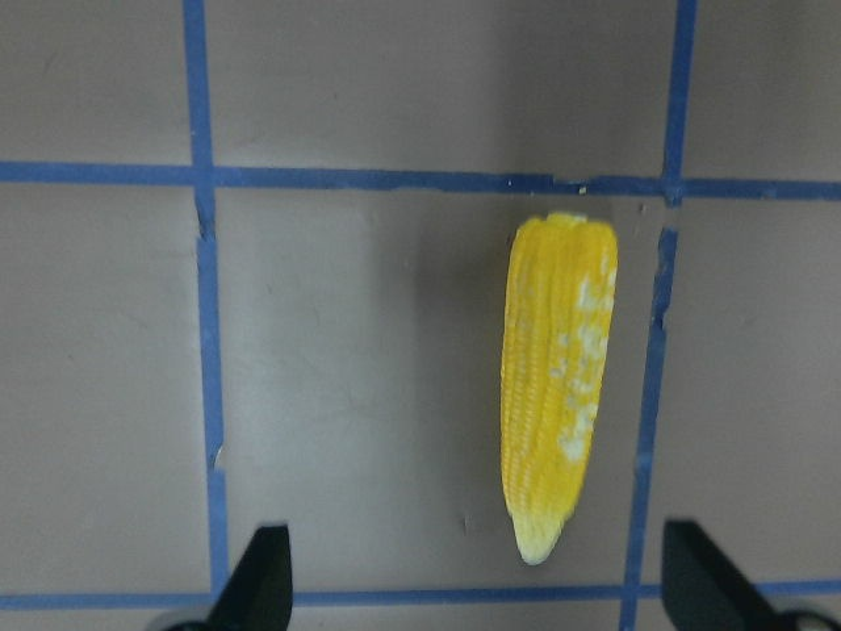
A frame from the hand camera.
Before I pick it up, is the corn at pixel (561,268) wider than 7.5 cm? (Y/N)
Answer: N
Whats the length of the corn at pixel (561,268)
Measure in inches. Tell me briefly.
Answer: The true length of the corn at pixel (561,268), not its pixel size, is 7.2 in.
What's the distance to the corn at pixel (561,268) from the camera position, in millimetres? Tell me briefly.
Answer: Looking through the camera, the corn at pixel (561,268) is about 278 mm away.
